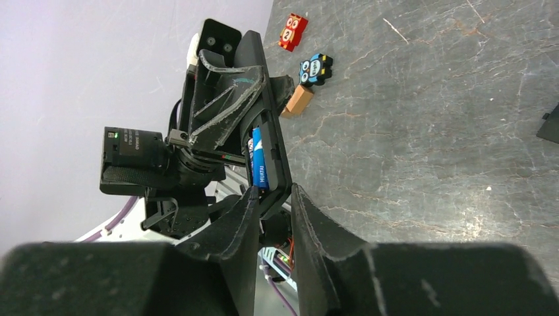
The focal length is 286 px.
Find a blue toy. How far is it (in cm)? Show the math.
Pixel: (317, 69)
Edge pixels: (314, 85), (317, 53)
Span in the image = sqrt((317 - 314)**2 + (85 - 53)**2) = 32 px
True span ~ 5.7 cm
Distance from the camera = focal length * true span / span in the image = 286 * 5.7 / 32 = 50.9 cm
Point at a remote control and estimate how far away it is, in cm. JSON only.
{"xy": [280, 158], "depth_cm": 15.3}
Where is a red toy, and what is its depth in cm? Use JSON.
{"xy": [293, 31], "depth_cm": 57.7}
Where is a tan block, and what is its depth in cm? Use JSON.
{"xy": [299, 100], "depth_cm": 52.8}
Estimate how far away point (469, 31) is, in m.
0.332
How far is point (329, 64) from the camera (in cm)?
50.0
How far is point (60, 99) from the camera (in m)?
0.547
